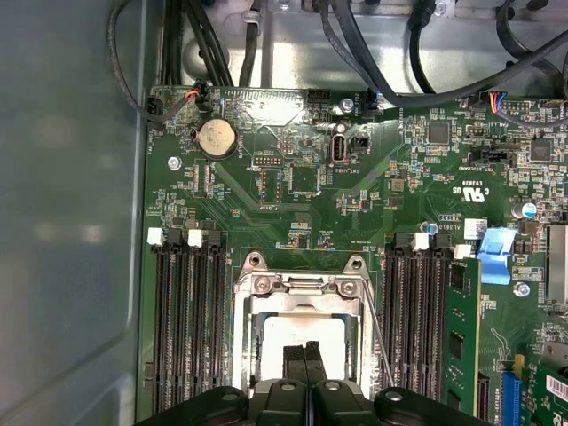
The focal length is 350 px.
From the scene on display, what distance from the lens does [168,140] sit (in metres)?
0.195

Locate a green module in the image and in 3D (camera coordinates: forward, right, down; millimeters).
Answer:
[461, 329], at (172, 89, 56)

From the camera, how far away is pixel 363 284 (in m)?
0.189

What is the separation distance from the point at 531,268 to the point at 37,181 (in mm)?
236

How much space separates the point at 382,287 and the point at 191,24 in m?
0.187

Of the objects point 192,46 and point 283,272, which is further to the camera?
point 192,46

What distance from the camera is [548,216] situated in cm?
19.5

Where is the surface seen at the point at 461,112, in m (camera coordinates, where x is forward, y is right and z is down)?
(0.196, 0.101, -0.059)

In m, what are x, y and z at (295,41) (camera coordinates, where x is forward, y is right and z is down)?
(0.211, 0.008, -0.106)

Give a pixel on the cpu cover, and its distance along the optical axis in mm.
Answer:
(302, 286), 188 mm

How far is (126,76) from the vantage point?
17.4cm

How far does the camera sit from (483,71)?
210 mm

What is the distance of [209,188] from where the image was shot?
195 mm

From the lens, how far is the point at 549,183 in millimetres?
195

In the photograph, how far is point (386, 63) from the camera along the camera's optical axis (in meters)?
0.210

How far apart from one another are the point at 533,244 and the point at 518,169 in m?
0.042

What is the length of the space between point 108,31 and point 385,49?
15.1cm

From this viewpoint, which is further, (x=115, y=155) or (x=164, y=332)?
(x=164, y=332)

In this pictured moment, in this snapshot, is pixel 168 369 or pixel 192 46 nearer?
pixel 168 369
